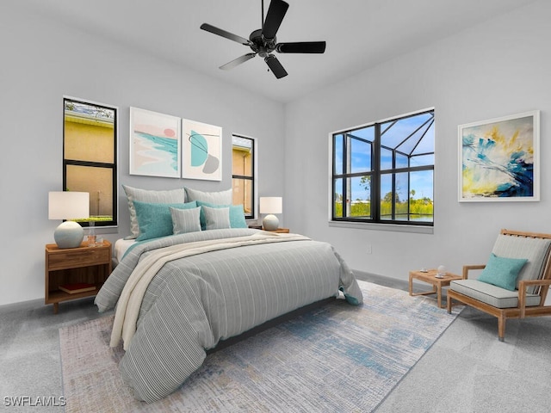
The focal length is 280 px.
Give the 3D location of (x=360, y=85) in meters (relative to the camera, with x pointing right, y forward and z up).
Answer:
(1.30, 4.27, 1.85)

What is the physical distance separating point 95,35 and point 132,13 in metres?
0.73

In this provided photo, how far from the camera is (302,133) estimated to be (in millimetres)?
5207

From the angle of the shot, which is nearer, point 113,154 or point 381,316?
point 381,316

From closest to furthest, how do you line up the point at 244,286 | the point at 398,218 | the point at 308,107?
the point at 244,286 → the point at 398,218 → the point at 308,107

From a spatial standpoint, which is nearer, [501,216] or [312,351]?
[312,351]

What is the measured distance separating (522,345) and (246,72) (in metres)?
4.39

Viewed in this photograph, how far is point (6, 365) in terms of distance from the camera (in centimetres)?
183

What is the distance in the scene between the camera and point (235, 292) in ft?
6.42

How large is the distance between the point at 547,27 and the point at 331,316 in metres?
3.47

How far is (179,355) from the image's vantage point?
1.59 m

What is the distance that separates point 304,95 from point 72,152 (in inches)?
147

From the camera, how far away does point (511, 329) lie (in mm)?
2377

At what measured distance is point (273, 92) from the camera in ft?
16.4

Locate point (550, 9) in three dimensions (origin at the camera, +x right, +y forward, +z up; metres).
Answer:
(2.64, 2.67, 1.88)

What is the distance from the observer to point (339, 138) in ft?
15.6

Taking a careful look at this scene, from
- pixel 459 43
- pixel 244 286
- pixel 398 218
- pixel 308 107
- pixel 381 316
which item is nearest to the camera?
pixel 244 286

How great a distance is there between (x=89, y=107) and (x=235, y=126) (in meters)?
2.09

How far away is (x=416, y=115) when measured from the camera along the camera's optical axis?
12.4 feet

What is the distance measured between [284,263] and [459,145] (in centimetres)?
253

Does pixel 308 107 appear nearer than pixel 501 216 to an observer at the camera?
No

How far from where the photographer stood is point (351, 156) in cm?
465

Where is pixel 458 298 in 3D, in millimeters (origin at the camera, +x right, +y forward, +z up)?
(1699, 2586, -859)
